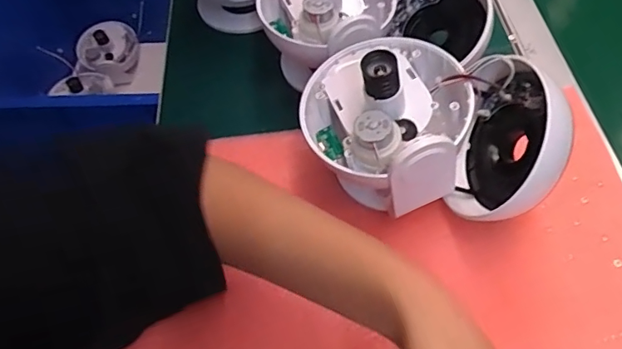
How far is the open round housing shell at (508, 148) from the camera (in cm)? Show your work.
Endpoints: (508, 55), (508, 219)
Physical size ≈ 11.8 cm
Size in the image = 219 − 55 = 164 px
Focal length ≈ 490 px
Distance from the camera = focal length × physical size / size in the image = 490 × 11.8 / 164 = 35.3 cm
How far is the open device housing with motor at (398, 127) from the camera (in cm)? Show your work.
Endpoints: (395, 37), (395, 217)
Physical size ≈ 12.7 cm
Size in the image = 217 − 37 = 180 px
Distance from the camera = focal length × physical size / size in the image = 490 × 12.7 / 180 = 34.6 cm
